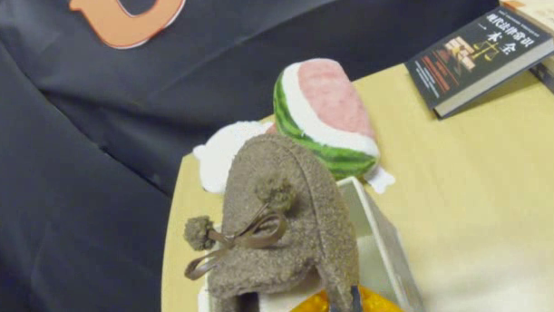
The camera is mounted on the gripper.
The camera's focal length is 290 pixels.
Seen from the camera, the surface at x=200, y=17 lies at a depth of 63.4 cm.
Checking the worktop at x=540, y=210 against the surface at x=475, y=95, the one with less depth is the worktop at x=540, y=210.
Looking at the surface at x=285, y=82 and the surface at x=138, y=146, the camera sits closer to the surface at x=285, y=82.
